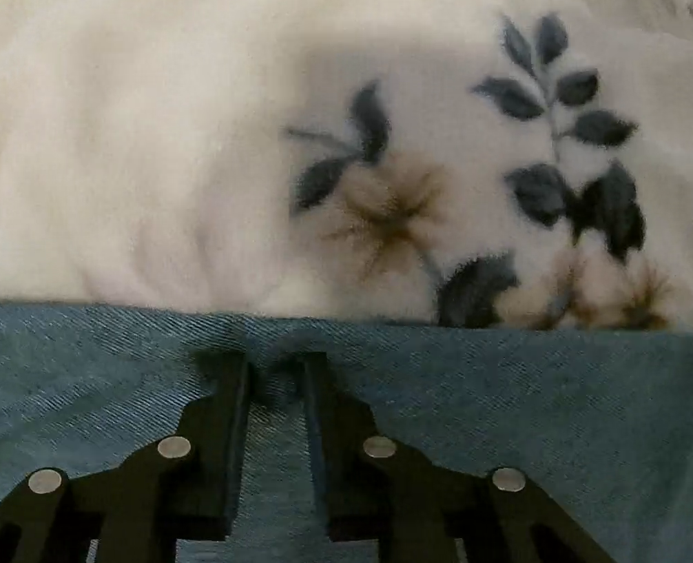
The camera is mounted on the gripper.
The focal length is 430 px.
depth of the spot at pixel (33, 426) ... 9.9 cm
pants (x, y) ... (3, 375)
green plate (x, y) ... green plate not visible
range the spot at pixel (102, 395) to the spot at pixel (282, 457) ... 5.4 cm
